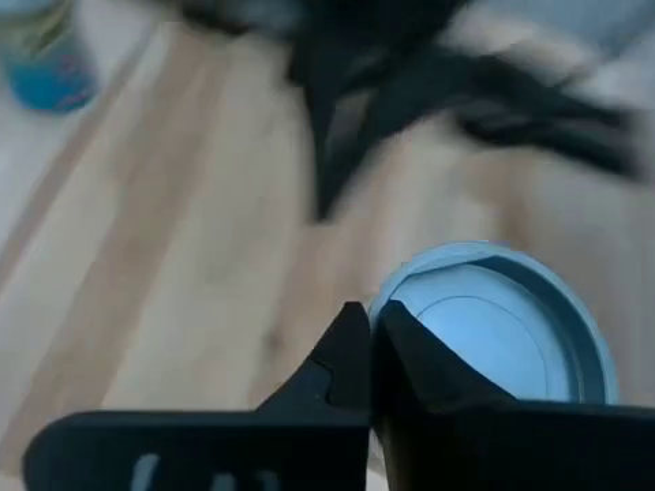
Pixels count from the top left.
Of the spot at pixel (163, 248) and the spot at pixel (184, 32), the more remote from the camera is the spot at pixel (184, 32).
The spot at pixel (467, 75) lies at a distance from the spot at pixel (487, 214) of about 141 millimetres.
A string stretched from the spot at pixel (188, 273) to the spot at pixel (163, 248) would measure 26 millimetres.
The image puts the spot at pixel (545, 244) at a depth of 389 millimetres.
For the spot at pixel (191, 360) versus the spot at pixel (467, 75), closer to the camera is the spot at pixel (191, 360).
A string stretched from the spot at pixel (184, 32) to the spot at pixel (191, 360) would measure 283 millimetres.
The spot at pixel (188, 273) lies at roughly 308 millimetres from the camera.
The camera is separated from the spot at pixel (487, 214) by 387 millimetres.
